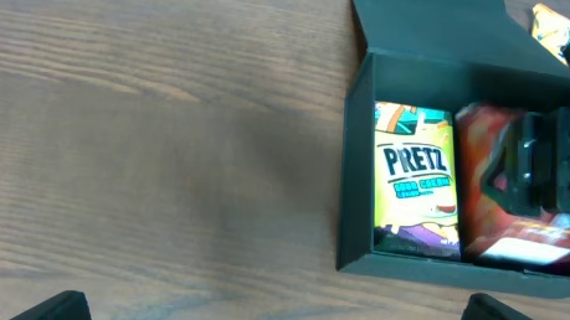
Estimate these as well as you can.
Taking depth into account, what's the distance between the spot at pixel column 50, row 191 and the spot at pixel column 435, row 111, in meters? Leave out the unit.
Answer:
0.366
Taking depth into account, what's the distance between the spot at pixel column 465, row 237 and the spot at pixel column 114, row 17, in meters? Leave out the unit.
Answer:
0.411
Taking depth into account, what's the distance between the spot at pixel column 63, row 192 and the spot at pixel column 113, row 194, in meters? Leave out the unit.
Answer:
0.043
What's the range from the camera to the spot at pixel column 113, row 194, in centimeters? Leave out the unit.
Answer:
35.4
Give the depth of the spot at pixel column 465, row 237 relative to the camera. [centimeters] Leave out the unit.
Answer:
33.7
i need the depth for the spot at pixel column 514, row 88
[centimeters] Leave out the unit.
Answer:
38.2
